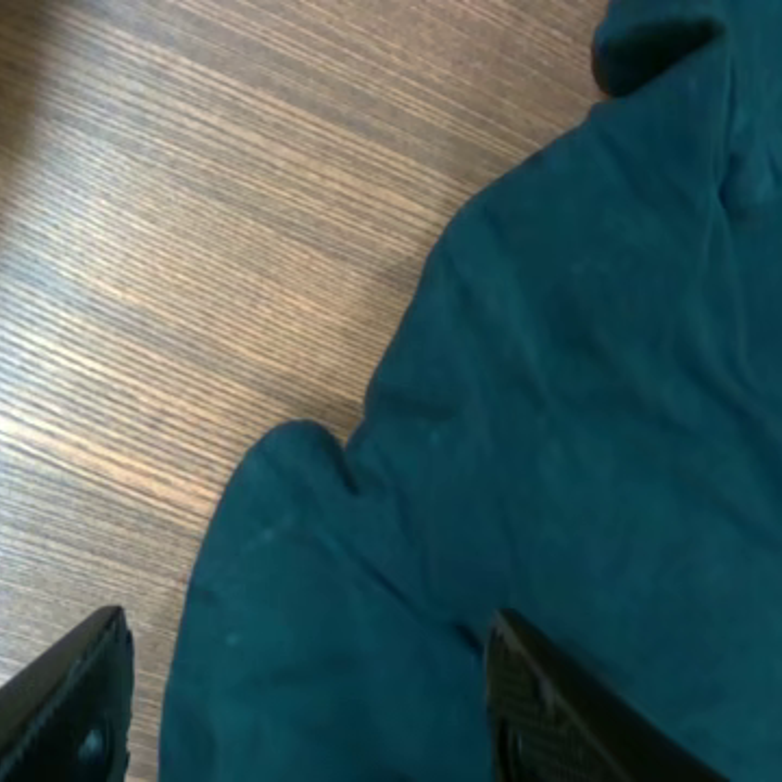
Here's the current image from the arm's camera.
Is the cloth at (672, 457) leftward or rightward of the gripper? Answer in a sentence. Relative to my fingers, the cloth at (672, 457) is on my right.
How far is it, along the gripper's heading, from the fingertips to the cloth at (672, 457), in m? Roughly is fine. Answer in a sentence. The axial distance from the jaws to the cloth at (672, 457) is 0.16 m.
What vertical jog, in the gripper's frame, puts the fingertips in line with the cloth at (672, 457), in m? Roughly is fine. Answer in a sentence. In the end effector's frame, the vertical correction needed to align with the cloth at (672, 457) is 0.07 m down.
